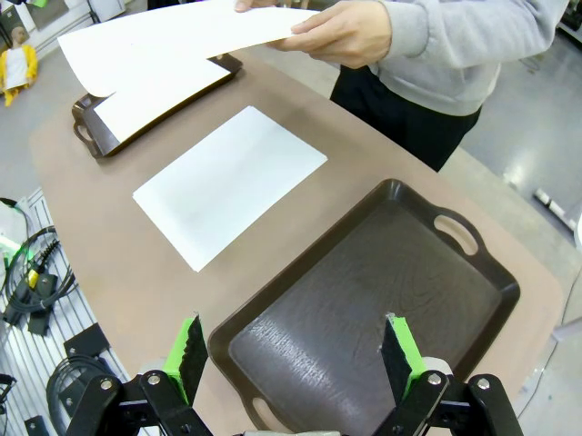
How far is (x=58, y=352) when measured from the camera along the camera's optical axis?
1.821ft

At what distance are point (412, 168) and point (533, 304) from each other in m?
0.321

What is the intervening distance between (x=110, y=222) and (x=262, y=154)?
1.003 ft

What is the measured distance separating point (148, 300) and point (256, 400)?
22.3 cm

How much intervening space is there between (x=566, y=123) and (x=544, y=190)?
0.951 meters

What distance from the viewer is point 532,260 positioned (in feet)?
1.501

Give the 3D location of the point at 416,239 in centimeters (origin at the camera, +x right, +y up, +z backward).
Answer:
(19.2, -1.9, -48.3)

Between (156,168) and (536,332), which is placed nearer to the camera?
(536,332)

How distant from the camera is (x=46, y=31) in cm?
249.1

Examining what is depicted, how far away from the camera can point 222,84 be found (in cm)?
68.6

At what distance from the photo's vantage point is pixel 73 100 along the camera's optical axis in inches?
28.64

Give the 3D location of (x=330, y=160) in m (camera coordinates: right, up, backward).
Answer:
(0.068, 0.117, -0.568)

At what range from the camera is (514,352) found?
15.43 inches

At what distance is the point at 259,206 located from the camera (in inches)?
20.91

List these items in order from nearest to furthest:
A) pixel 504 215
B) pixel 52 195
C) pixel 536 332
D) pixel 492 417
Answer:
pixel 492 417, pixel 536 332, pixel 52 195, pixel 504 215

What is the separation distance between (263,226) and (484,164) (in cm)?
171.1

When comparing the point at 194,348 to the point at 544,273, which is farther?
the point at 544,273

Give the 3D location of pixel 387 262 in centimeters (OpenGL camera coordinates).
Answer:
(14.1, -5.3, -46.8)

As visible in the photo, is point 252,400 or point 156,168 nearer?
point 252,400

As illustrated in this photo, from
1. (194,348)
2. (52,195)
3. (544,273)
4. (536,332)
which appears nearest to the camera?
(194,348)

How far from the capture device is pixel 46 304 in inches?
22.40

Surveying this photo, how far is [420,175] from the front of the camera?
0.545m

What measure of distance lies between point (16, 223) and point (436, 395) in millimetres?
982
